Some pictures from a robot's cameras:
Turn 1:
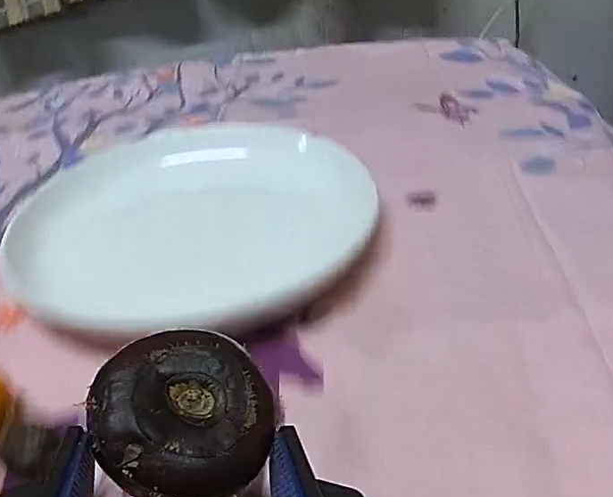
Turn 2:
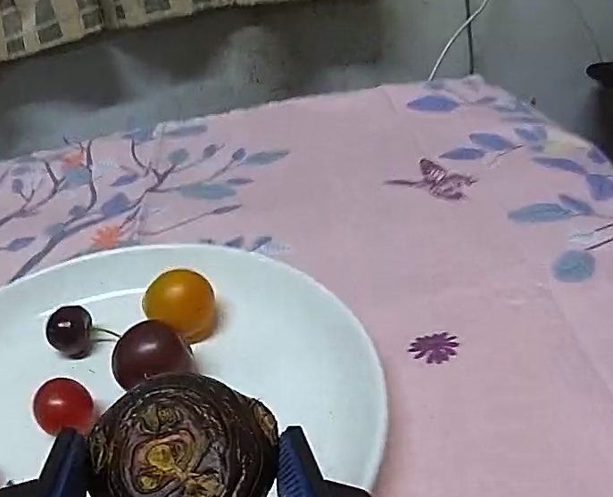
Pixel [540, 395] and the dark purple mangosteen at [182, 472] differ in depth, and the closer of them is the dark purple mangosteen at [182, 472].
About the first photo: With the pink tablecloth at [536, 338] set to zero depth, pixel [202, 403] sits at -155mm.
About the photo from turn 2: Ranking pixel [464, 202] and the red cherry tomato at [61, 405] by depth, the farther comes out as pixel [464, 202].
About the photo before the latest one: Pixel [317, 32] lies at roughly 1137mm from the camera.
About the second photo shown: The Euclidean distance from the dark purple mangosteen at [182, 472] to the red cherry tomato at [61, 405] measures 144mm.
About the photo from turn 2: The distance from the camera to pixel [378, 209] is 405mm.
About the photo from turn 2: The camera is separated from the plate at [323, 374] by 251mm.
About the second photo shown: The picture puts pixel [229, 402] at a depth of 122mm.
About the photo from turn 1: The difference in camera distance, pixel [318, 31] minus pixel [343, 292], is 817mm.
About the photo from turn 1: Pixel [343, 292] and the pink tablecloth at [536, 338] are 114mm apart.
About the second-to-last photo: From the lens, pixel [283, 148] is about 438mm away.
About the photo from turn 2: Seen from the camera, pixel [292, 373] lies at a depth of 262mm.
